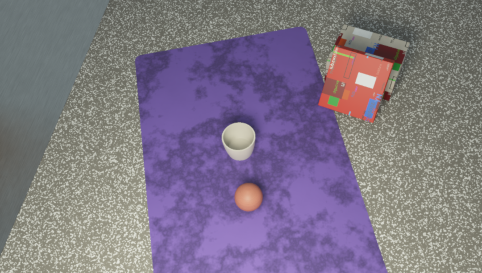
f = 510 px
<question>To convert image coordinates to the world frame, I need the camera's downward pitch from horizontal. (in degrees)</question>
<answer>58</answer>
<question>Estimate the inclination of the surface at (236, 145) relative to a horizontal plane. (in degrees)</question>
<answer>0</answer>
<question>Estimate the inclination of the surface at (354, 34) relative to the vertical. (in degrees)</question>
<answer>90</answer>
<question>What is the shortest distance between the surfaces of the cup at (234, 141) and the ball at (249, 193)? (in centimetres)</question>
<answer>5.4</answer>
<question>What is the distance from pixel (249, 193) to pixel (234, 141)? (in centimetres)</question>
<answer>13.1</answer>
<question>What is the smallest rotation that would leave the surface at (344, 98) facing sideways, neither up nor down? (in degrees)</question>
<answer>39</answer>
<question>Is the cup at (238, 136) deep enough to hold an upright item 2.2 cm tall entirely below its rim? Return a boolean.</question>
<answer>true</answer>
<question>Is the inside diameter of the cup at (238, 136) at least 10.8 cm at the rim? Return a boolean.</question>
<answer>false</answer>
